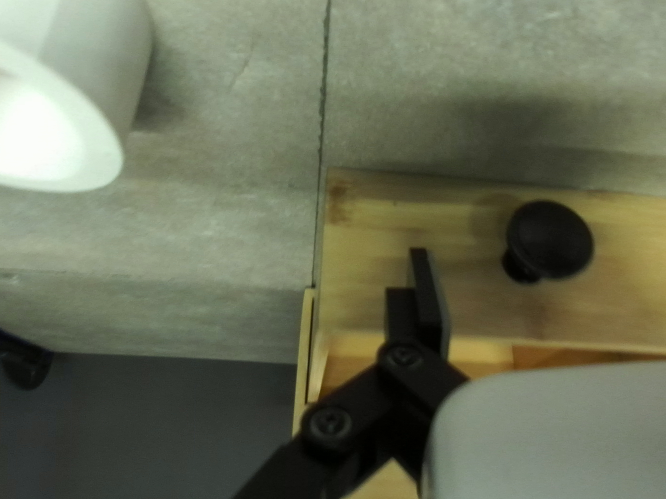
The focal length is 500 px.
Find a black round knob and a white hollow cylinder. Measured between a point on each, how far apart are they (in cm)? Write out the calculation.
Black round knob: pixel (551, 240), depth: about 16.1 cm
White hollow cylinder: pixel (106, 60), depth: about 11.2 cm
Offset in the image plane: about 12.6 cm
Depth offset = 16.1 - 11.2 = 4.9 cm
Straight-line distance = sqrt(offset in the image plane^2 + depth offset^2) = sqrt(12.6^2 + 4.9^2) = 13.5 cm
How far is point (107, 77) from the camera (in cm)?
11.2
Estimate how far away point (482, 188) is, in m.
0.20
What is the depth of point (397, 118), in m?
0.17
